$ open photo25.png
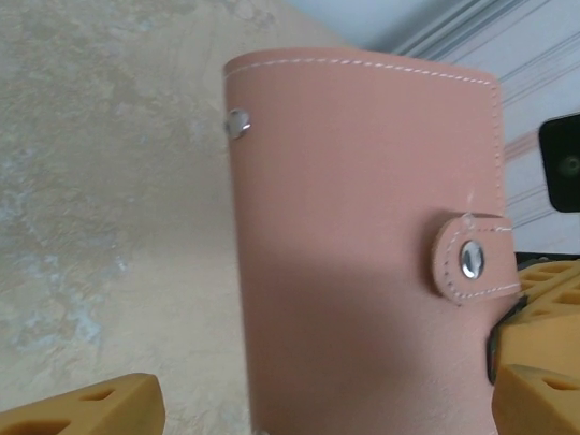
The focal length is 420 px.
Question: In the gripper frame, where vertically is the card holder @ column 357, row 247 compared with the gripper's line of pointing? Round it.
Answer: To bring the jaws onto the card holder @ column 357, row 247 vertically in the wrist view, the gripper should travel 3cm up.

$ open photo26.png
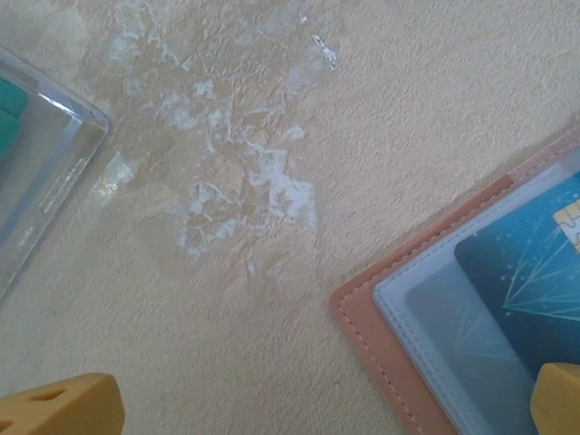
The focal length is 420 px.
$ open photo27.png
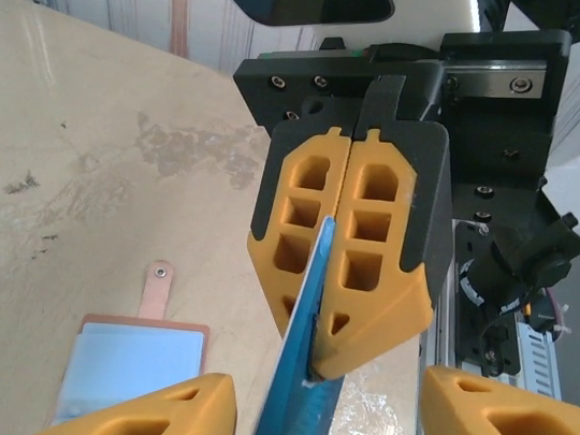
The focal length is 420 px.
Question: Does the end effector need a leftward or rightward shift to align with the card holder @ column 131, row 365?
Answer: For alignment with the card holder @ column 131, row 365, the direction of travel is left.

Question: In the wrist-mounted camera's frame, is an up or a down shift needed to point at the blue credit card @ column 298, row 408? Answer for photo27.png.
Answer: In image space, the end effector points at the blue credit card @ column 298, row 408 after moving down.

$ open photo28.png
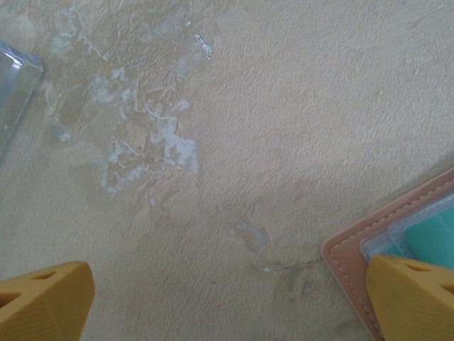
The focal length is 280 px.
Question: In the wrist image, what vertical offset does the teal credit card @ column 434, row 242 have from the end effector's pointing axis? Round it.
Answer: From the hand camera's perspective, the teal credit card @ column 434, row 242 is offset from the gripper centerline by 1cm up.

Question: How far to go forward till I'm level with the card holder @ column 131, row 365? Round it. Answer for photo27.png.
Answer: The forward offset of the card holder @ column 131, row 365 from the gripper's fingertips along the gripper's axis is 18cm.

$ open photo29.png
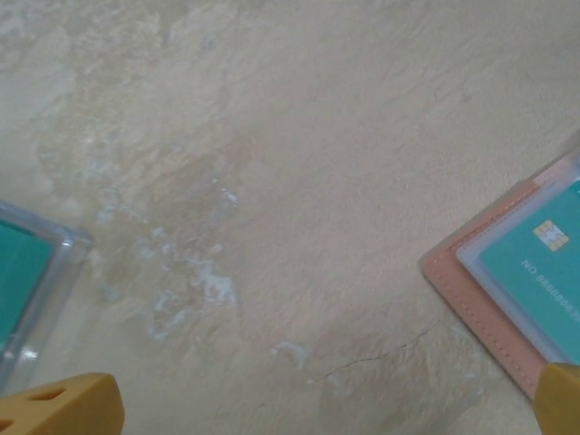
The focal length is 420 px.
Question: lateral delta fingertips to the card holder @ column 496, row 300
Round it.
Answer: The TCP must translate sideways to align with the card holder @ column 496, row 300, by 6cm to the right.

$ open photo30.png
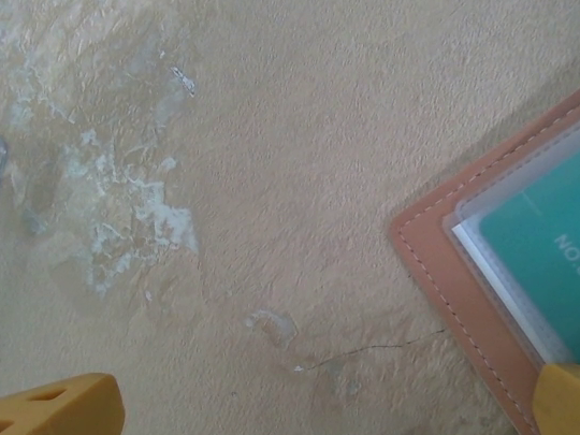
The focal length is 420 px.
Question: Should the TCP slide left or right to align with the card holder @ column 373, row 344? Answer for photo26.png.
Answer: To center on the card holder @ column 373, row 344, the arm must translate right.

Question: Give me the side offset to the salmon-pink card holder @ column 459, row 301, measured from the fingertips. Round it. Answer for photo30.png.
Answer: The left/right displacement of the salmon-pink card holder @ column 459, row 301 relative to the tool tip is 3cm to the right.

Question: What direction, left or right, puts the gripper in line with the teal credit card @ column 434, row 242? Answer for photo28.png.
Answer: To line up with the teal credit card @ column 434, row 242, the gripper must shift right.

